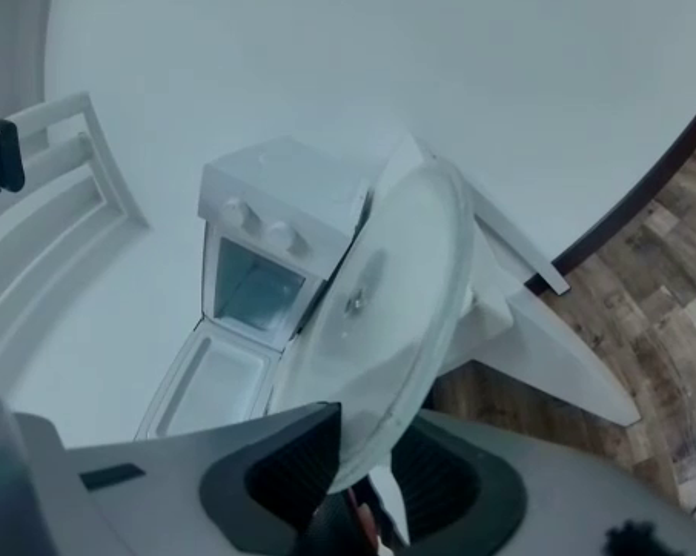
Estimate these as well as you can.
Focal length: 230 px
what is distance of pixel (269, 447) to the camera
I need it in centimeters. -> Around 6.1 centimeters
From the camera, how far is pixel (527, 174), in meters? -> Around 0.507 meters
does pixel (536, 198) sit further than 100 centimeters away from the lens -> No
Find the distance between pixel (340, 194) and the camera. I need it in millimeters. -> Around 411 millimeters
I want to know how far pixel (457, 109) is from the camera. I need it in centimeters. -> Around 46.3 centimeters
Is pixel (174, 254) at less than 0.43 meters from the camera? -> No
